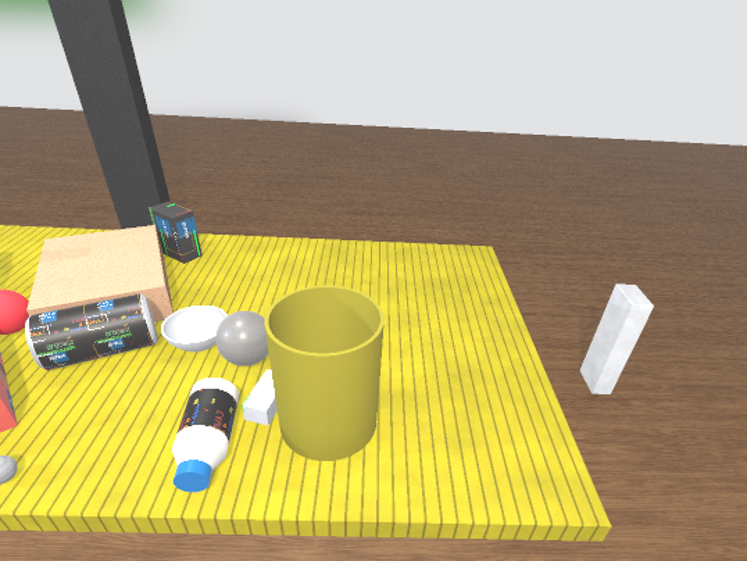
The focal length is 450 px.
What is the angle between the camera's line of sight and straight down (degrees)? 58
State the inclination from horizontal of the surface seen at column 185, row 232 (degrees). 90
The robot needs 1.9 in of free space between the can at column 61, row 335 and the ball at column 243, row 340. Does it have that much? Yep.
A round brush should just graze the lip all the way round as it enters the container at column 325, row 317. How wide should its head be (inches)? 3.9
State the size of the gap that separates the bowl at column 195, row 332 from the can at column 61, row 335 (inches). 0.3
